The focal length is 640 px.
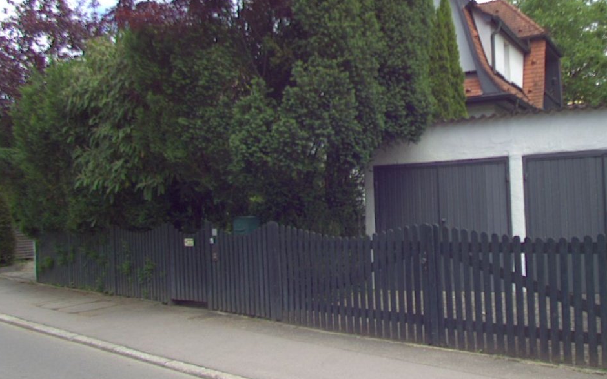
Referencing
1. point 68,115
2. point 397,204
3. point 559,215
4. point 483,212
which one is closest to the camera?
point 559,215

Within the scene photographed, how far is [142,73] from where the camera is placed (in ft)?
29.2

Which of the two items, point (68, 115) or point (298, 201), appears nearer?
point (298, 201)

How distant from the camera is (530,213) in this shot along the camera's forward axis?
9713 millimetres

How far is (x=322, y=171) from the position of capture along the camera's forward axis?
8.95 meters

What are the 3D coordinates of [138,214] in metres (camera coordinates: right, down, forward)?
(-2.78, 0.42, 11.36)

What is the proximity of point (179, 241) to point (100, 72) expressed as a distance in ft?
10.6

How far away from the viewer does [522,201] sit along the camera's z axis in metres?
9.76

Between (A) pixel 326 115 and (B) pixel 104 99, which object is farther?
(B) pixel 104 99

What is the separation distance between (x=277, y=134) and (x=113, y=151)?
3606mm

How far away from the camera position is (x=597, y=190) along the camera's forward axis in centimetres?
920

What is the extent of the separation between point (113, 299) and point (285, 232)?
16.6ft

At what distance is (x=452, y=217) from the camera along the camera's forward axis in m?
10.3

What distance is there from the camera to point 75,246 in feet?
45.4

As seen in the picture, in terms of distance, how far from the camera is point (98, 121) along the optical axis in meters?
10.9

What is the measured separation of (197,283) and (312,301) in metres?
2.87

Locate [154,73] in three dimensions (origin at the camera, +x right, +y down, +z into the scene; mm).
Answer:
(-1963, -1489, 8888)

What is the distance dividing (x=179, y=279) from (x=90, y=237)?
3357mm

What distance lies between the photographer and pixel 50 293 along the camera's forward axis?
1390 cm

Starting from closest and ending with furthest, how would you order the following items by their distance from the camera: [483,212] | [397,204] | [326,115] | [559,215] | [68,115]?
[326,115]
[559,215]
[483,212]
[397,204]
[68,115]

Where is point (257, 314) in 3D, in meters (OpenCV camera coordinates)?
(-0.63, 1.71, 9.14)

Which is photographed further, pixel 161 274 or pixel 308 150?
pixel 161 274

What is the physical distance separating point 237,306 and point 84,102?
4173 mm
